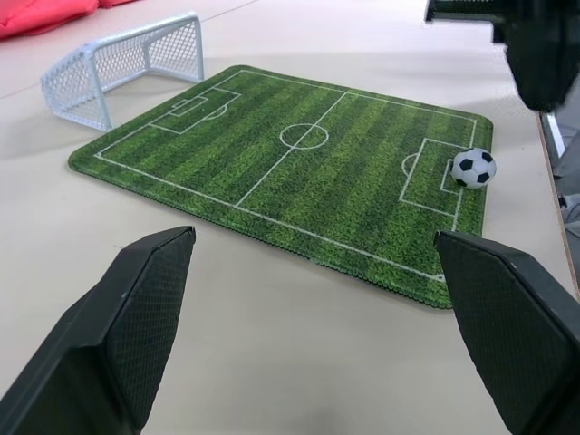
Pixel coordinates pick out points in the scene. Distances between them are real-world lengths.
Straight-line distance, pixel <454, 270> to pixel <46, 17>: 21.5 in.
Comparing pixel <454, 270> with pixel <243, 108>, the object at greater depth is pixel <243, 108>.
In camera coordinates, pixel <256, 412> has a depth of 4.3 in.
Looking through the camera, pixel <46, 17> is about 17.0 in away.
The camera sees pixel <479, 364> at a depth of 3.1 in.
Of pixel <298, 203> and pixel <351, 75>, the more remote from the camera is pixel <351, 75>.
